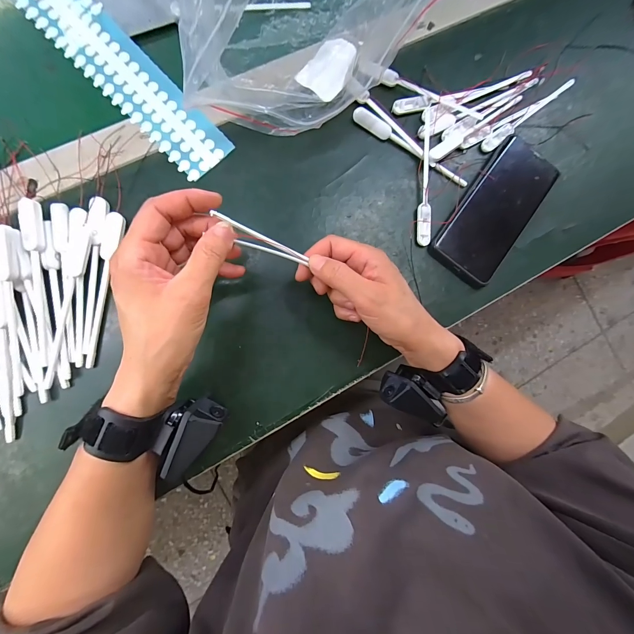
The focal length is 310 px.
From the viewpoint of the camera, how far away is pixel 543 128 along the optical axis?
360mm

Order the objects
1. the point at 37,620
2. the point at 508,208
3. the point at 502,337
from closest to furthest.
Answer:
the point at 37,620 < the point at 508,208 < the point at 502,337

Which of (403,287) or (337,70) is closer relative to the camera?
(403,287)

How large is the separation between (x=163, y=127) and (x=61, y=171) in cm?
10.5

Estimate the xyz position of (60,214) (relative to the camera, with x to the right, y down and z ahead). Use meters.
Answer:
(-0.234, -0.093, 0.280)

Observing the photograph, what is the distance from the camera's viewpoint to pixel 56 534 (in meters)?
0.215

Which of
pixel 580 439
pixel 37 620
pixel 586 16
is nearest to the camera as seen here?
pixel 37 620

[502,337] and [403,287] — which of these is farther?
[502,337]

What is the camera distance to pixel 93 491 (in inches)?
8.38

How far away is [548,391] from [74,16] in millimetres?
1520

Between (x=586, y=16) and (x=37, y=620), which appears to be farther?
(x=586, y=16)

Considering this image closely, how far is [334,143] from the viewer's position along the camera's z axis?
13.02 inches

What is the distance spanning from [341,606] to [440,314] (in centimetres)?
26.4

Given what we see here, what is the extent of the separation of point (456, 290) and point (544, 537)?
22.2 centimetres

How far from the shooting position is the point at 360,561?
21.3cm

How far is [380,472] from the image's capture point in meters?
0.283

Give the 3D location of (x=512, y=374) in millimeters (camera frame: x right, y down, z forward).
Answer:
(728, 213, 1141)

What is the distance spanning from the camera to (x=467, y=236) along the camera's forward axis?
336 millimetres

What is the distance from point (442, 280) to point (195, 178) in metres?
0.279

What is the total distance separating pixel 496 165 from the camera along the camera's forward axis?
34.2 centimetres

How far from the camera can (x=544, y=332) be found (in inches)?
45.25

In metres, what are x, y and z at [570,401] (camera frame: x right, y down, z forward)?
(0.930, 0.308, 1.124)

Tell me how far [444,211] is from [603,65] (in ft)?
0.923
